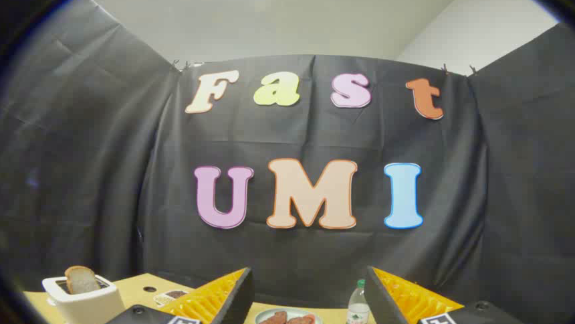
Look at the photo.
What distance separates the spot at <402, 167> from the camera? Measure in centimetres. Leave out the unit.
77.9
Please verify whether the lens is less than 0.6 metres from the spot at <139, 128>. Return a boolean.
false
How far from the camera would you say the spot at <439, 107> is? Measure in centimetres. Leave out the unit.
82.2
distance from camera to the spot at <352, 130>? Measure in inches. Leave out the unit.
34.6
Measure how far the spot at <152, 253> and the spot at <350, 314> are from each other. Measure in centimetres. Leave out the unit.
99.1
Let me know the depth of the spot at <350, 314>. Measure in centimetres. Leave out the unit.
40.2
